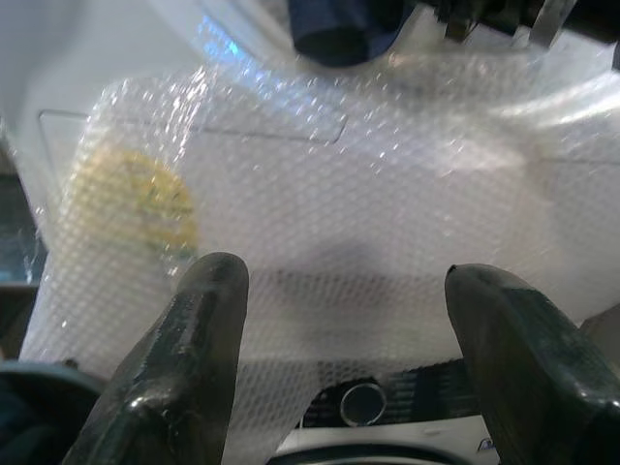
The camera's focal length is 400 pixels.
The bubble wrap at x=320, y=194 to the surface at x=373, y=113, how far?
A: 2.0 centimetres
B: 11.0 centimetres
C: 6.2 centimetres
D: 3.5 centimetres
Answer: C
Distance of the surface at x=78, y=392 from the lens?
A: 14.0 centimetres
B: 25.9 centimetres
Answer: B
What is the true 3D distance from the surface at x=177, y=129 to the surface at x=78, y=392?
A: 3.3 centimetres
B: 5.9 centimetres
C: 10.4 centimetres
D: 18.4 centimetres
Answer: D
Tell me: the surface at x=373, y=113 or the surface at x=172, y=41, which is nearer the camera?
A: the surface at x=373, y=113
B: the surface at x=172, y=41
Answer: B
